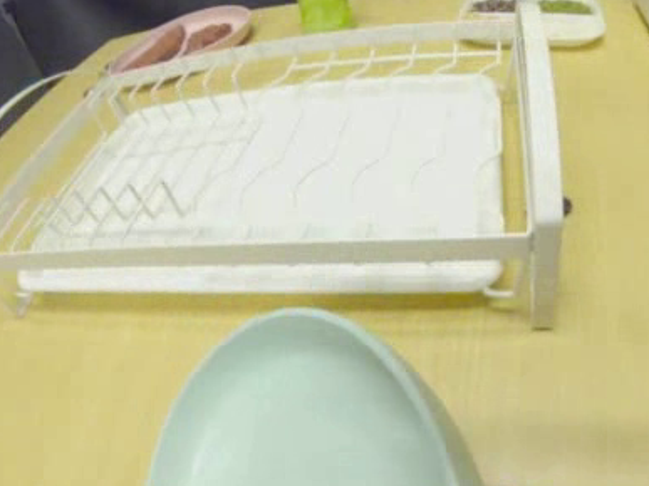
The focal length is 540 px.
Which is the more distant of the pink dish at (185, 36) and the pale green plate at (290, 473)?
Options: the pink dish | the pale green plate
the pink dish
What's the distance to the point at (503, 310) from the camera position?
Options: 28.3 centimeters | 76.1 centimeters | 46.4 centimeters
28.3 centimeters
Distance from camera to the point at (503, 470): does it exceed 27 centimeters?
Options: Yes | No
No
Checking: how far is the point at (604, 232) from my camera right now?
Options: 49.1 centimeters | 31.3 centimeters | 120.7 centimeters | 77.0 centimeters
31.3 centimeters
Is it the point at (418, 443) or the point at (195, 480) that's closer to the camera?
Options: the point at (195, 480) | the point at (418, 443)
the point at (418, 443)
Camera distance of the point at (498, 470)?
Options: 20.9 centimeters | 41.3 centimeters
20.9 centimeters
